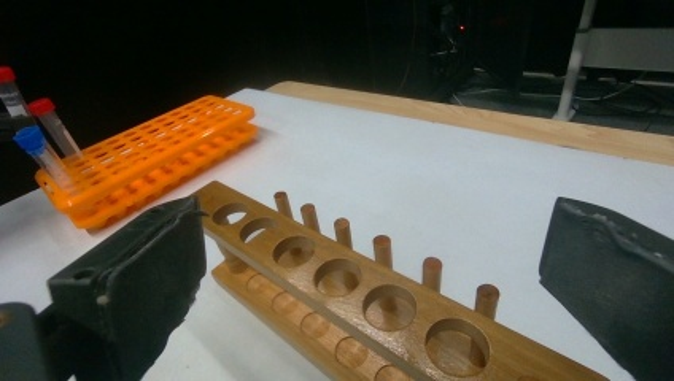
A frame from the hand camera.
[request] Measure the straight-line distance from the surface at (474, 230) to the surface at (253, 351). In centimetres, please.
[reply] 19.5 centimetres
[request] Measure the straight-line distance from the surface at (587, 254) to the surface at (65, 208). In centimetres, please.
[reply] 41.0 centimetres
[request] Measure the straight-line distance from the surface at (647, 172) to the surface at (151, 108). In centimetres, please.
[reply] 117.5 centimetres
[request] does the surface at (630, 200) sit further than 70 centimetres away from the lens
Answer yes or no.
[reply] no
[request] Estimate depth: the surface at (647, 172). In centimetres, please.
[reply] 30.9 centimetres
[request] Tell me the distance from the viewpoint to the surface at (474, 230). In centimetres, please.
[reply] 28.7 centimetres
